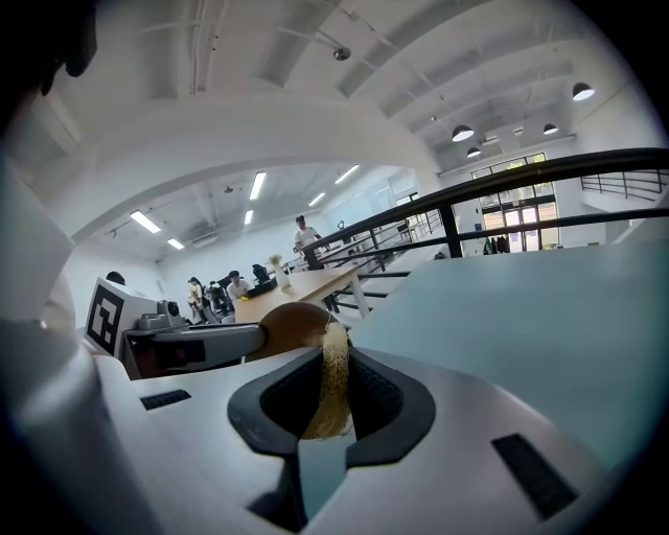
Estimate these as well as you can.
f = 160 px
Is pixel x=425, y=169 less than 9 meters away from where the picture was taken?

Yes

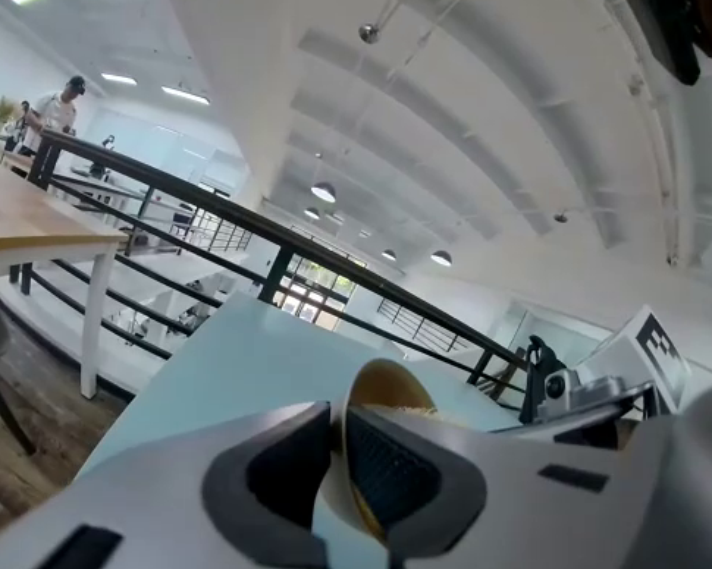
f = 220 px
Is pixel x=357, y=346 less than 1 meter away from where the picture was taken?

Yes

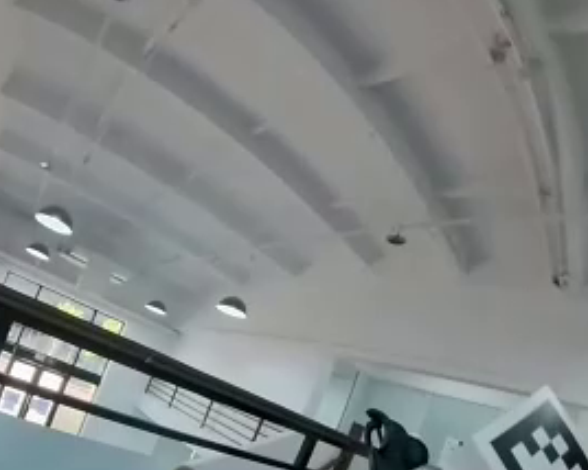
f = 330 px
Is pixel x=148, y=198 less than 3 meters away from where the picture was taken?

No

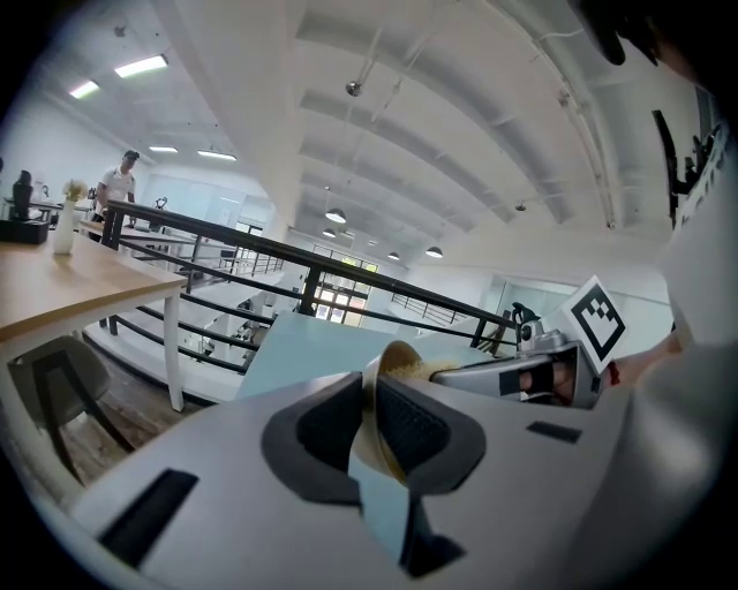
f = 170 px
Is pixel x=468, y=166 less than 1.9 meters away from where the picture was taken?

No

